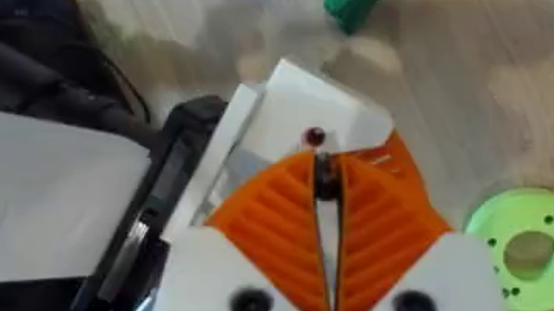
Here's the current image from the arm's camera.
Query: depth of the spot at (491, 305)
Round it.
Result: 4 inches
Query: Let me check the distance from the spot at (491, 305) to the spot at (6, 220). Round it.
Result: 6 inches
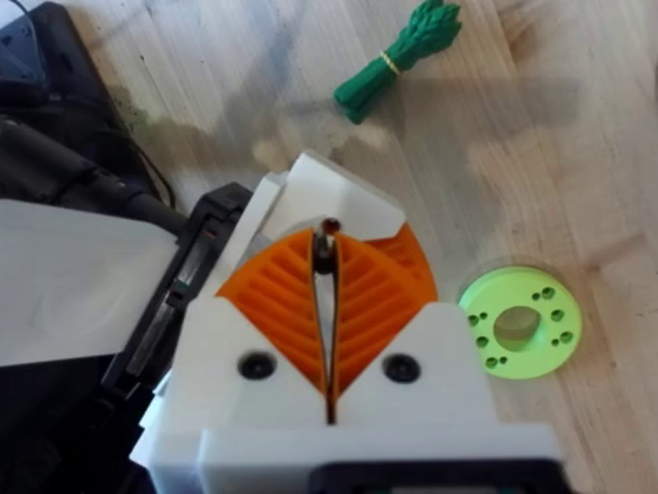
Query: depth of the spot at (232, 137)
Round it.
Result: 15 inches
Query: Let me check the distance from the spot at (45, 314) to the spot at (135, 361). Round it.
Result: 2 inches
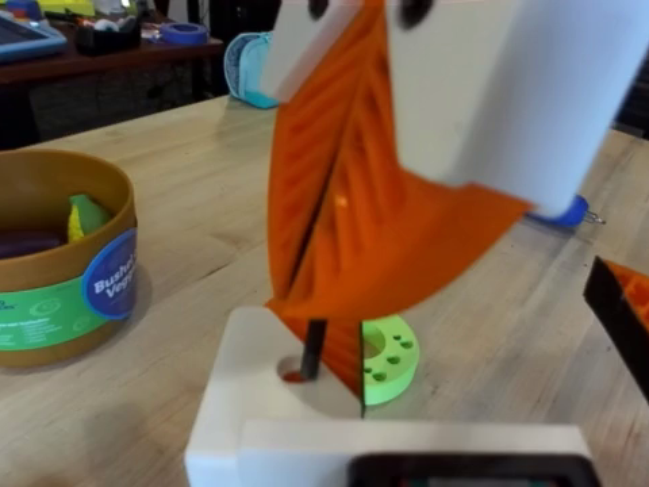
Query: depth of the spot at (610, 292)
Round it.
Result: 5 inches
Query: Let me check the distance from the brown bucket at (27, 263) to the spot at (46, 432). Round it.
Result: 4 inches
